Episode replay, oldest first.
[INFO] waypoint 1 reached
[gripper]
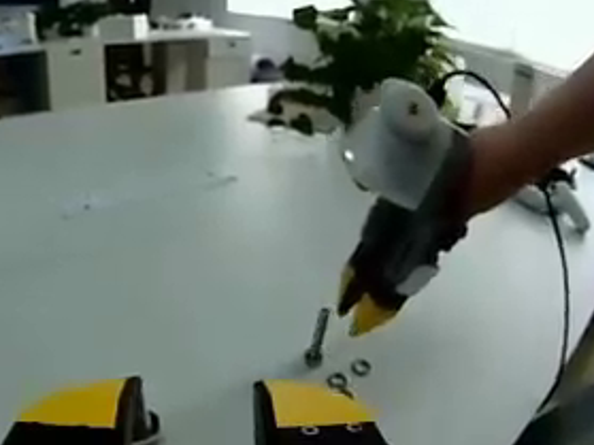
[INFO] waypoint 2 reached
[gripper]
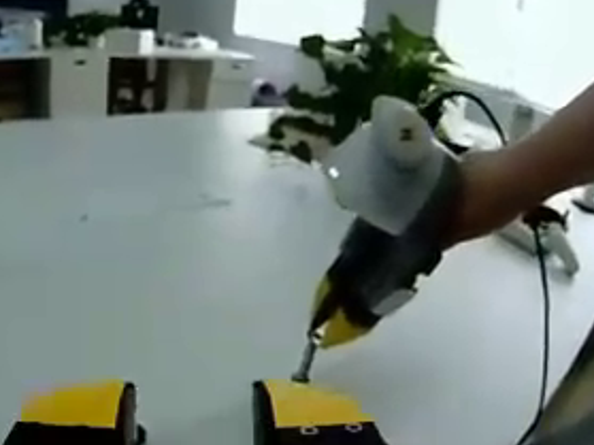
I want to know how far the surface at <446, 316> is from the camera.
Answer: The depth is 55.9 cm.
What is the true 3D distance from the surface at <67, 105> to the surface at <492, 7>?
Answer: Estimated: 270.5 cm.
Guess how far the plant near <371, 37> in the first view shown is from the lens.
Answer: Estimated at 95.1 cm.
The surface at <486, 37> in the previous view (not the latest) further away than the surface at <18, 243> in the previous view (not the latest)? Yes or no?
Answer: Yes
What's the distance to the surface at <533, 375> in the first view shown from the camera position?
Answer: Approximately 40.7 cm.
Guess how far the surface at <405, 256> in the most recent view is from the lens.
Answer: The surface at <405, 256> in the most recent view sits about 30.8 cm away.
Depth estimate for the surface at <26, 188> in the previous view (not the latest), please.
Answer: Around 64.4 cm.
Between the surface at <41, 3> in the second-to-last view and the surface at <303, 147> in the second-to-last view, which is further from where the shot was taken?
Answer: The surface at <41, 3> in the second-to-last view, by depth.
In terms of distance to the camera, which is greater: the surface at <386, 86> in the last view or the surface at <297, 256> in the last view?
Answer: The surface at <386, 86> in the last view.
